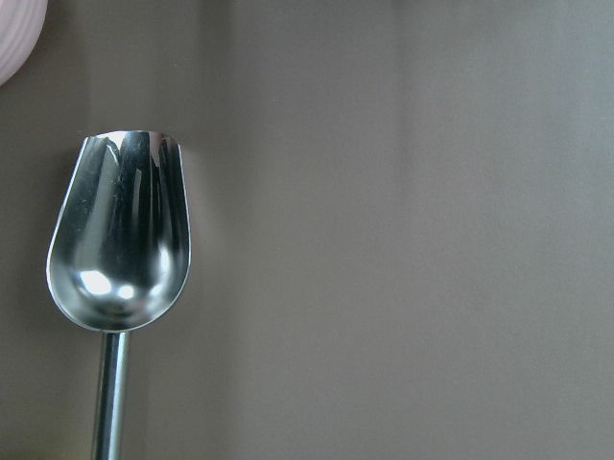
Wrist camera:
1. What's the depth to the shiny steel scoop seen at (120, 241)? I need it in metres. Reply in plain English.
The image puts the shiny steel scoop seen at (120, 241) at a depth of 0.317 meters.
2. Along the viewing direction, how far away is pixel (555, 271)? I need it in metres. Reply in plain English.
Looking through the camera, pixel (555, 271) is about 0.347 meters away.
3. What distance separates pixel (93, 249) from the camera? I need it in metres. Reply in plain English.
Relative to the camera, pixel (93, 249) sits at a depth of 0.312 meters.
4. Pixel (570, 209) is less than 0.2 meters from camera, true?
Nope.
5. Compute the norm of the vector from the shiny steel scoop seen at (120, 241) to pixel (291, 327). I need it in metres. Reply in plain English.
Measured in 3D, the distance from the shiny steel scoop seen at (120, 241) to pixel (291, 327) is 0.142 meters.
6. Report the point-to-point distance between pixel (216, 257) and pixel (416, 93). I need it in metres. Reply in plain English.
Taking depth into account, pixel (216, 257) and pixel (416, 93) are 0.200 meters apart.
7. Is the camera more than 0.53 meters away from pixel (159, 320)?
Nope.
